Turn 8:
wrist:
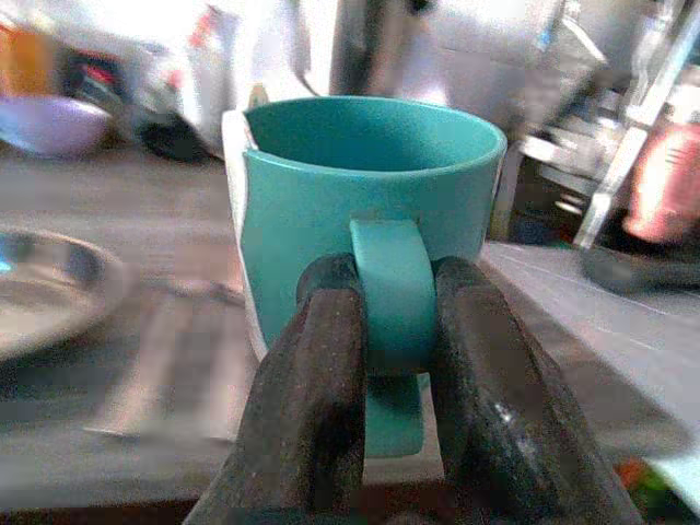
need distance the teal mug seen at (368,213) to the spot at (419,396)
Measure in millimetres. 39
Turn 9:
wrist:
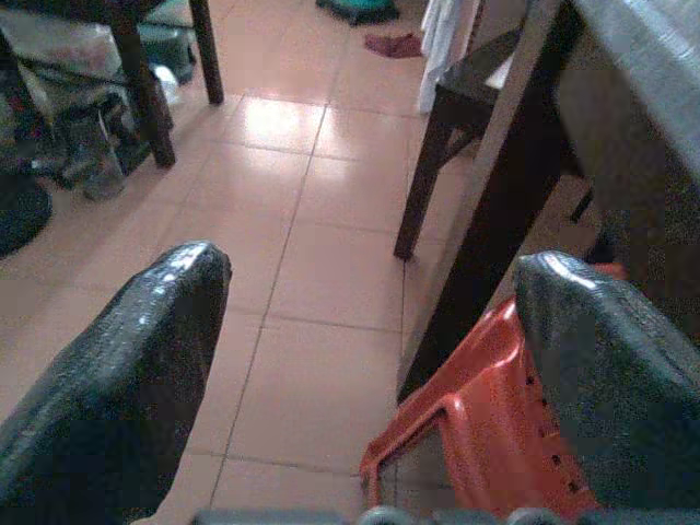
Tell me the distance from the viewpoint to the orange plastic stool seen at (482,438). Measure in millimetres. 345
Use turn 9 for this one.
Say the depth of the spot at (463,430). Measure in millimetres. 363
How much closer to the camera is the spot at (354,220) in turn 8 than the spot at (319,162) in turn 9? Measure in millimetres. 1180
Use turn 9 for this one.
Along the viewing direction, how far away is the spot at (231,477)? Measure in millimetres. 733
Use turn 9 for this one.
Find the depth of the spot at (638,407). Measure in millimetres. 64
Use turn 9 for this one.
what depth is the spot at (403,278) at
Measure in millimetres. 1019
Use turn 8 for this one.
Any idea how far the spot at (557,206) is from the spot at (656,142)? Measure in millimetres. 148
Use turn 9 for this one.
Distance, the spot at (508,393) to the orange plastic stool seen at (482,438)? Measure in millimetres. 41
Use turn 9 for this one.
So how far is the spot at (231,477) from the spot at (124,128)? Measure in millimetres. 917
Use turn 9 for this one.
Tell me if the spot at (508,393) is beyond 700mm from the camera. No
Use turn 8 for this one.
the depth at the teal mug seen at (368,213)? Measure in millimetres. 94
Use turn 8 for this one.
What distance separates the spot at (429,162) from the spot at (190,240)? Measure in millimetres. 290
